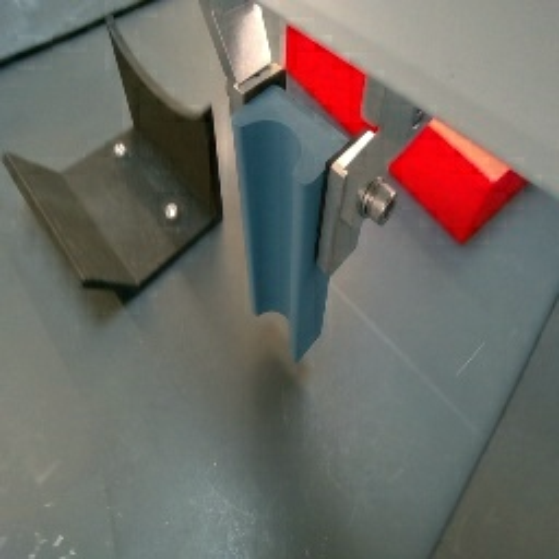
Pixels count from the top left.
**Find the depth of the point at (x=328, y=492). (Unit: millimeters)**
Approximately 184 millimeters.

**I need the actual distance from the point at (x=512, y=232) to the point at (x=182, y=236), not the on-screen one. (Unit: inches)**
Best guess: 10.2 inches.

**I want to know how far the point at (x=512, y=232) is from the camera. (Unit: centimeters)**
It's 27.1 centimeters away.

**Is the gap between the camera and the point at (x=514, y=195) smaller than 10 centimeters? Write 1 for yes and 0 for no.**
0

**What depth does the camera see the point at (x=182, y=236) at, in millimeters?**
252 millimeters, roughly.

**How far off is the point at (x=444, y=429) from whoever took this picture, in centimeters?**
Somewhere near 20.0 centimeters.

